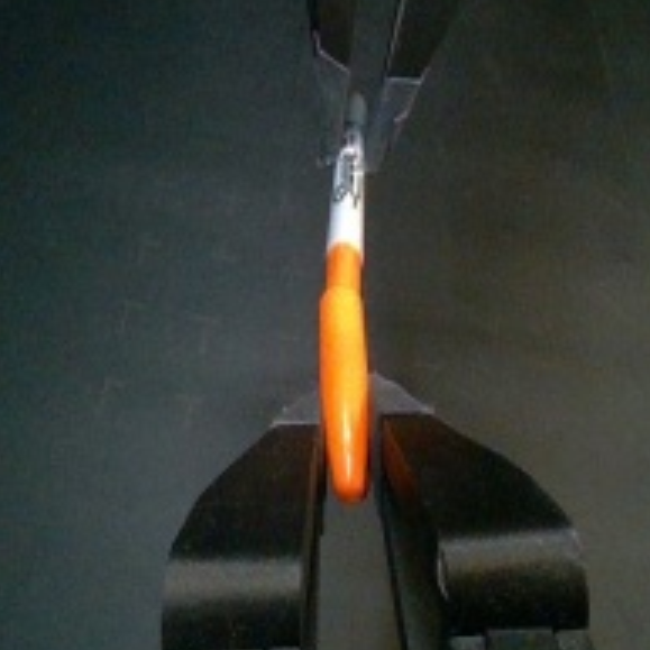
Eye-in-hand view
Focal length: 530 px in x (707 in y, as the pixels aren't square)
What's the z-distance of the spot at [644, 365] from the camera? 35.4 centimeters
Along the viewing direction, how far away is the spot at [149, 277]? 34.7 centimeters
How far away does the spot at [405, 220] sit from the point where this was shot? 38.7 centimeters
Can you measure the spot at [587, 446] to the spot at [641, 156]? 22.4 centimeters
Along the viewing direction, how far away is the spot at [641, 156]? 44.0 centimeters
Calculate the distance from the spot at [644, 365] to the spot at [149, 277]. 33.4 centimeters
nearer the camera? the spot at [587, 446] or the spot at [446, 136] the spot at [587, 446]
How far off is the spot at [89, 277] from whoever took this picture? 34.3 centimeters
